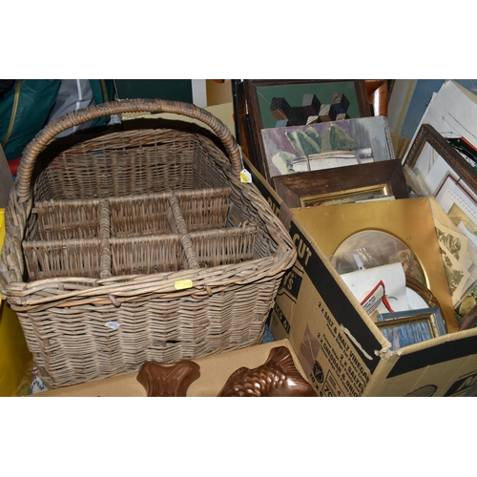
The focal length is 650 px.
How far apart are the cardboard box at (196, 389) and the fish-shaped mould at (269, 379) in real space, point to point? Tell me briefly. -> Straight line: 0.127 metres.
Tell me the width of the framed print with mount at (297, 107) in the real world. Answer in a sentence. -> My estimate is 0.256 metres.
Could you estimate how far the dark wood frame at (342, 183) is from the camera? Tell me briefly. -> About 1.244 metres.
